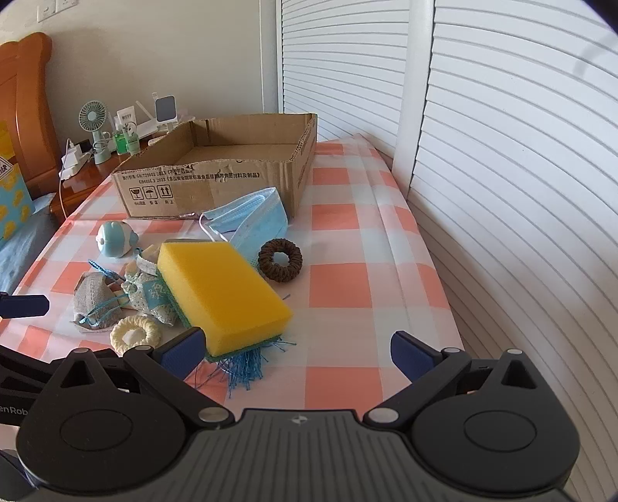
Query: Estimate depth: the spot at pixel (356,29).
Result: 17.8 inches.
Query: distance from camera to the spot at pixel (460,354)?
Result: 3.3 inches.
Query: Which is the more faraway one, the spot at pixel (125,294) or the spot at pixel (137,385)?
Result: The spot at pixel (125,294).
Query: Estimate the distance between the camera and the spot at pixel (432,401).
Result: 2.4 inches.
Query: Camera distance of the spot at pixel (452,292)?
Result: 16.1 inches.
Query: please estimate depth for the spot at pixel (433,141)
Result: 14.1 inches.
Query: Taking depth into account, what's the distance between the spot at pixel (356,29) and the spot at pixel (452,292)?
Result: 21.9 inches.
